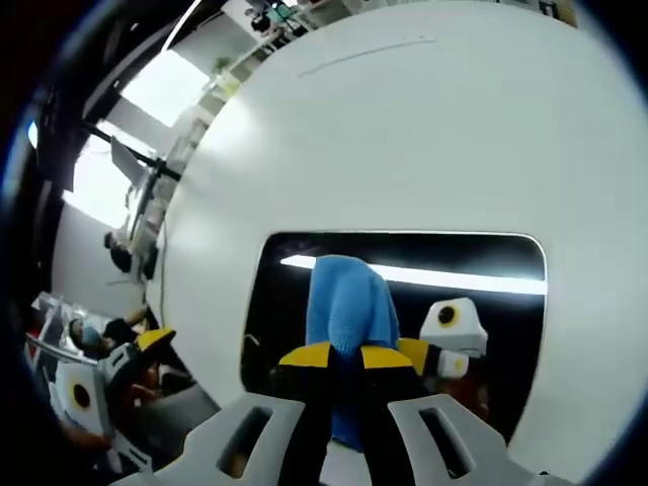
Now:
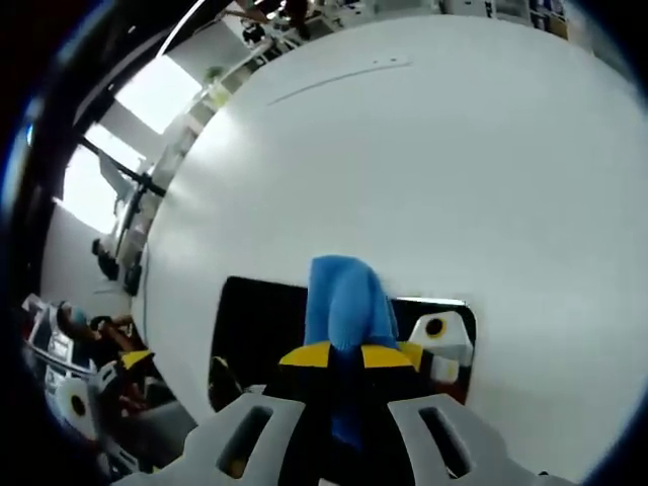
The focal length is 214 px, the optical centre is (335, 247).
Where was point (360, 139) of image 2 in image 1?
[394, 105]
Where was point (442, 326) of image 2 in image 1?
moved
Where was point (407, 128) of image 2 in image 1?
[438, 96]
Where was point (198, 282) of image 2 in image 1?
[225, 256]
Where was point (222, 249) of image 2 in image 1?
[252, 218]
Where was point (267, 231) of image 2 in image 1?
[306, 193]
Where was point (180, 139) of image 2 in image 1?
[190, 130]
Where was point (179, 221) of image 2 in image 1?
[198, 201]
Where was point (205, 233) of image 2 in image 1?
[230, 206]
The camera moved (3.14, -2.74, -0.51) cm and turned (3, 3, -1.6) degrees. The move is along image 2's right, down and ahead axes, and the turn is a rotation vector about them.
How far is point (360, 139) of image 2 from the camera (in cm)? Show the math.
In image 1: (394, 105)
Lens distortion: too large to triangulate
Depth ~ 20.4 cm
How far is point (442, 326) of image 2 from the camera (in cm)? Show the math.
In image 1: it moved, so can't triangulate
Depth ~ 11.0 cm
